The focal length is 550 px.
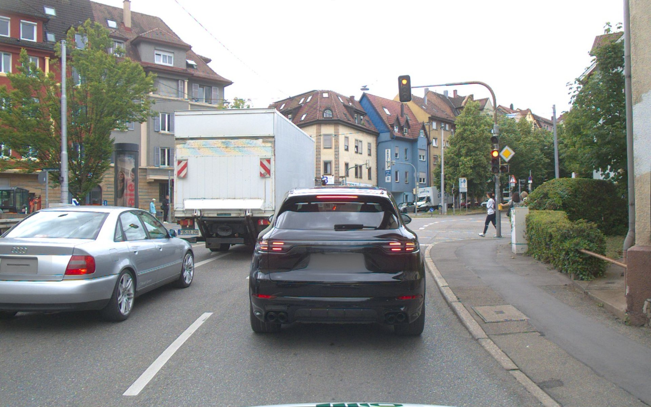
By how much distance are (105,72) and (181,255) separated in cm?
2339

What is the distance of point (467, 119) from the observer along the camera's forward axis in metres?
64.9

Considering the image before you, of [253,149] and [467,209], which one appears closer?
[253,149]

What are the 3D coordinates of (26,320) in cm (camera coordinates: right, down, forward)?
(-364, 137, 655)

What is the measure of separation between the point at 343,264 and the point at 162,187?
178 ft

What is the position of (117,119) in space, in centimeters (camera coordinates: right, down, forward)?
(-1136, -409, 2911)

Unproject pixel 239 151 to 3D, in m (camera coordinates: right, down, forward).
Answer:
(-2.21, -1.13, 13.21)

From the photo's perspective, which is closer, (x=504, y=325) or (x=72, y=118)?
(x=504, y=325)

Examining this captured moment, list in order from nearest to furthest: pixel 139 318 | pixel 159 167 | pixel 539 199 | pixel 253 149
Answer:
1. pixel 139 318
2. pixel 253 149
3. pixel 539 199
4. pixel 159 167

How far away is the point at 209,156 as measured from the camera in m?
13.3

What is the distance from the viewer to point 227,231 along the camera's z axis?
13412 millimetres

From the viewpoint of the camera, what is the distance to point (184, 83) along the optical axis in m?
55.2

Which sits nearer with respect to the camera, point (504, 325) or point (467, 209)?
point (504, 325)

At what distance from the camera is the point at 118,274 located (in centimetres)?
654

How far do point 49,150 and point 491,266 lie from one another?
2479 cm

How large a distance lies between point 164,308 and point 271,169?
5.75m

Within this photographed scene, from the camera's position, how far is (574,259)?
28.9 feet

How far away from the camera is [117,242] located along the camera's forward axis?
270 inches

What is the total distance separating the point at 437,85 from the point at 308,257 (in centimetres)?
1753

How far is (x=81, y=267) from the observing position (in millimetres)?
6136

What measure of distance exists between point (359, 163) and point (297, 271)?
227ft

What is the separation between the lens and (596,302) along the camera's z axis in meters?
7.29

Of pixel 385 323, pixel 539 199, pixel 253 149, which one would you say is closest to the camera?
pixel 385 323
